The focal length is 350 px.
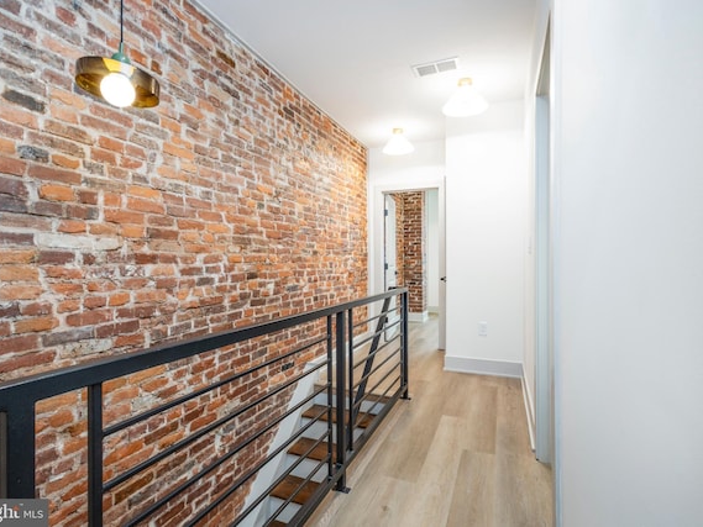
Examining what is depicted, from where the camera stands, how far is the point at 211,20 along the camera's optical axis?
2243mm

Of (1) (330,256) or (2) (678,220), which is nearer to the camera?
(2) (678,220)

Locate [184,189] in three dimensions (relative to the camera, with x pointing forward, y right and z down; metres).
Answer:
(2.06, -0.96, -0.43)

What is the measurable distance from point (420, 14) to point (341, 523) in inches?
111

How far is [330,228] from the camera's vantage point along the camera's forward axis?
385 cm

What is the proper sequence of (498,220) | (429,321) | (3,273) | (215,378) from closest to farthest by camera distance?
(3,273) < (215,378) < (498,220) < (429,321)

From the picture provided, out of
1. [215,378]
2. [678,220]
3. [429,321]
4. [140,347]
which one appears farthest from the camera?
[429,321]

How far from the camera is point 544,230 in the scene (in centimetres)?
208

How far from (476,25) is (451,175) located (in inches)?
60.5

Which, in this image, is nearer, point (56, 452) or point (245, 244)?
point (56, 452)

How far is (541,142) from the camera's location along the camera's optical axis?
2073mm

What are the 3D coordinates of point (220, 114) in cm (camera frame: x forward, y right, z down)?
(233, -85, -98)

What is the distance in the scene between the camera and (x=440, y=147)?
14.6 ft

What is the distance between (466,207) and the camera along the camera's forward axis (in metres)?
3.63

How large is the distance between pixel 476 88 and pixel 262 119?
6.27 feet

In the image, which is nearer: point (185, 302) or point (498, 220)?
point (185, 302)

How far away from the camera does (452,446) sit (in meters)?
2.17

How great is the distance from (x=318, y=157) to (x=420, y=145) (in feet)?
5.28

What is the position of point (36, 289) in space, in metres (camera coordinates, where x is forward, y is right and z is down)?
(1.41, -1.23, 0.10)

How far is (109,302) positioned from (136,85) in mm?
955

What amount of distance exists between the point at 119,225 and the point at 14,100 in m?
0.58

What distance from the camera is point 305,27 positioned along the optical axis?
2.36 meters

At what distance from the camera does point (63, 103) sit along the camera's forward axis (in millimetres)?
1503
